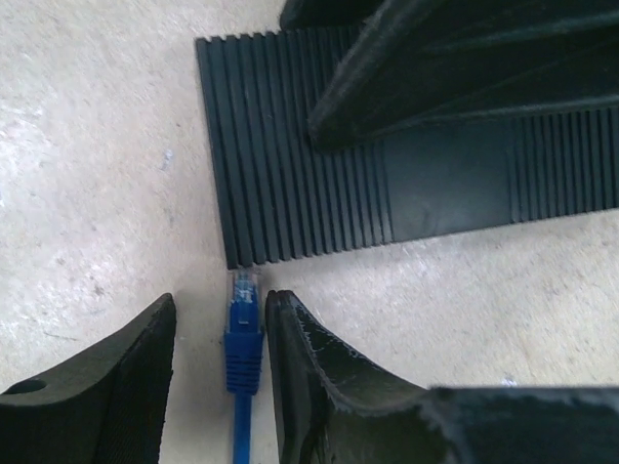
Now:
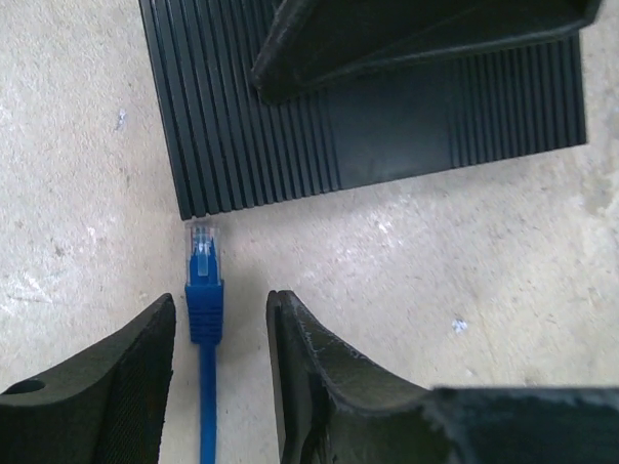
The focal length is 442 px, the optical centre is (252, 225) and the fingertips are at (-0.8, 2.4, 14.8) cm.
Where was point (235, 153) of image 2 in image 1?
[285, 200]
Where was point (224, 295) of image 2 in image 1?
[263, 345]
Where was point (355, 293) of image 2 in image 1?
[399, 346]
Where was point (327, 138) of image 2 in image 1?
[381, 190]
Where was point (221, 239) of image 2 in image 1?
[264, 286]
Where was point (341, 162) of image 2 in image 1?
[395, 214]
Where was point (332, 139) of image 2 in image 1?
[387, 191]
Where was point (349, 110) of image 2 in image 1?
[407, 163]
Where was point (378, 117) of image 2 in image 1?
[434, 168]
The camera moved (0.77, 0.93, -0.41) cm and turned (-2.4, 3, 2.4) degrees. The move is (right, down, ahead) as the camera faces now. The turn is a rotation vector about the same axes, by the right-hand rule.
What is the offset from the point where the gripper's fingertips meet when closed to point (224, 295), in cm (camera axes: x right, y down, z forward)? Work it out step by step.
In image 1: (263, 345)
Lens distortion: small
Without the rotation = (263, 345) rotated by (2.4, -3, -2.4) degrees = (244, 325)
Parallax in y = 325 - 295 = 30 px
Pixels from centre = 325 - 225 = 100 px
Depth = (focal length · move down - pixels from centre · move ahead) / parallax = (442 · 0.93 - 100 · (-0.41)) / 30 = (411.06 - (-41)) / 30 = 452.06 / 30 = 15.1 cm
Right of the camera = (x - centre x) · depth / focal length = (224 - 252) · 15.1 / 442 = -1.0 cm
Down from the camera = (y - centre y) · depth / focal length = (295 - 225) · 15.1 / 442 = 2.4 cm
From the fingertips = (right, down, depth) - fingertips = (-1.0, 2.4, 15.1) - (-0.8, 2.4, 14.8) = (-0.2, 0.0, 0.3) cm
Between the fingers? yes
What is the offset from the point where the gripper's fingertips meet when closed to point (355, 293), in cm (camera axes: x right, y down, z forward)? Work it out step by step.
In image 1: (399, 346)
Lens distortion: small
Without the rotation = (399, 346) rotated by (2.4, -3, -2.4) degrees = (377, 319)
Parallax in y = 319 - 293 = 26 px
Pixels from centre = 319 - 225 = 94 px
Depth = (focal length · move down - pixels from centre · move ahead) / parallax = (442 · 0.93 - 94 · (-0.41)) / 26 = (411.06 - (-38.54)) / 26 = 449.6 / 26 = 17.3 cm
Right of the camera = (x - centre x) · depth / focal length = (355 - 252) · 17.3 / 442 = 4.0 cm
Down from the camera = (y - centre y) · depth / focal length = (293 - 225) · 17.3 / 442 = 2.7 cm
From the fingertips = (right, down, depth) - fingertips = (4.0, 2.7, 17.3) - (-0.8, 2.4, 14.8) = (4.8, 0.3, 2.5) cm
Between the fingers? no
